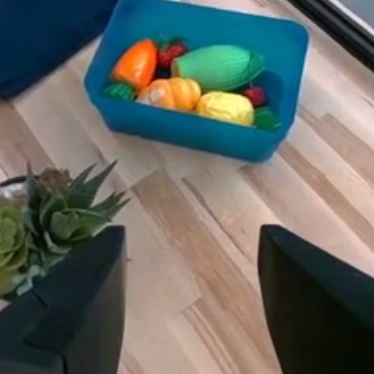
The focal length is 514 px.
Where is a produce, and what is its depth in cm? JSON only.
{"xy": [199, 79], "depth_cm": 48.4}
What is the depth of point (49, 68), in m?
0.548
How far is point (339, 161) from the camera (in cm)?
47.9
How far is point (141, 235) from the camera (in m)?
0.453
